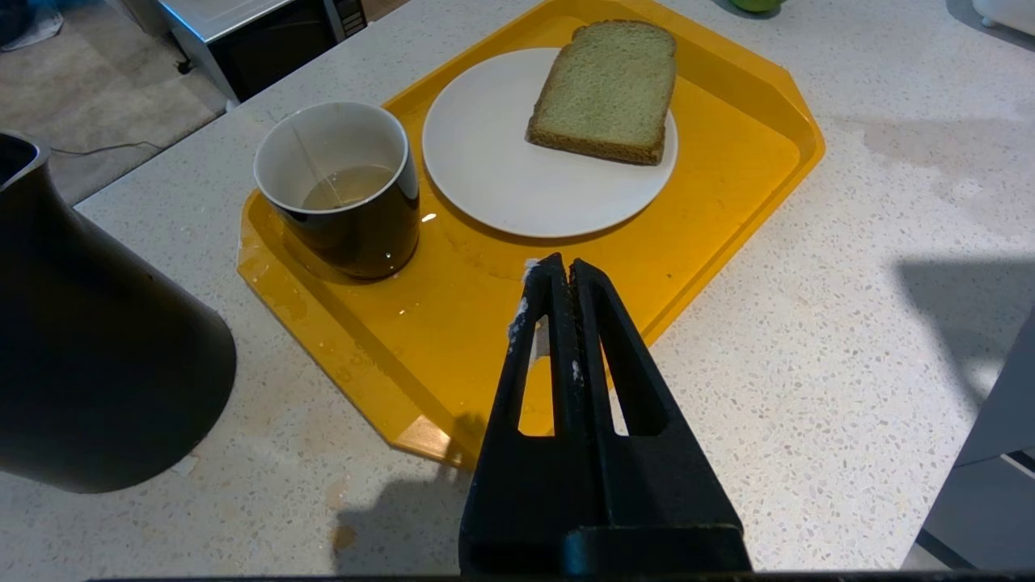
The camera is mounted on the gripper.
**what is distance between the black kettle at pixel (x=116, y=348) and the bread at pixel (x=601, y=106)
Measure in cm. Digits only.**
35.3

